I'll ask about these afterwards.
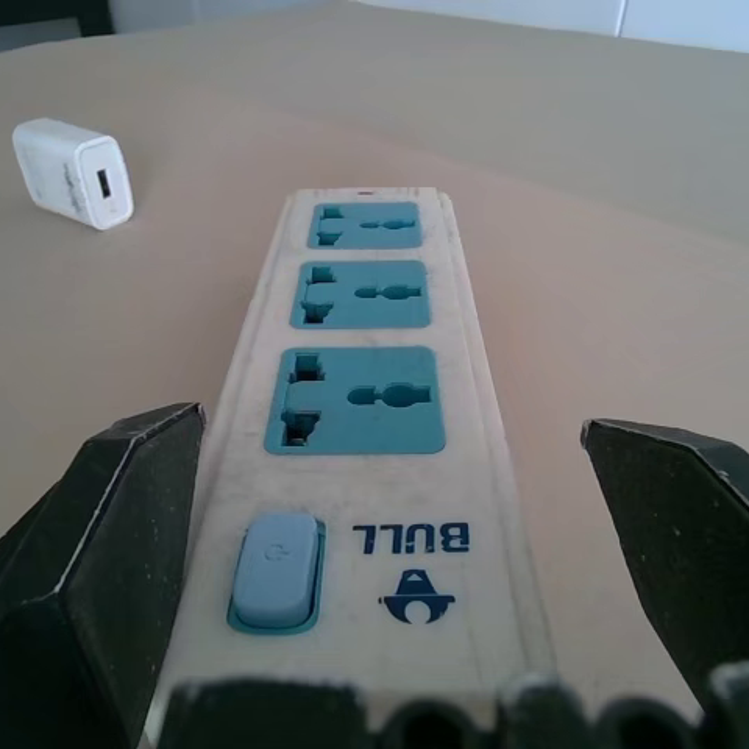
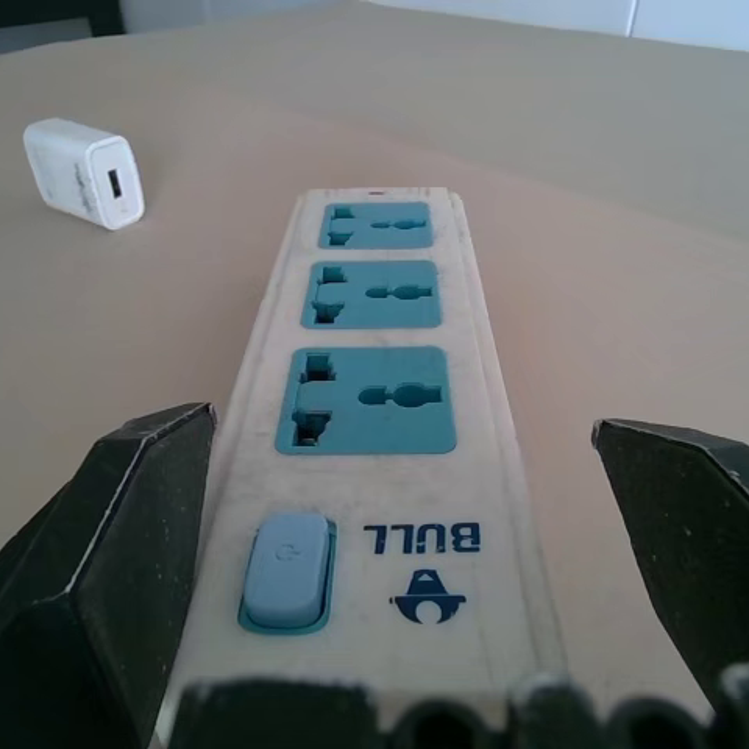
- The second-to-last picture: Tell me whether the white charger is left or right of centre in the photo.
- Left
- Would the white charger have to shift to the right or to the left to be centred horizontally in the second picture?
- Right
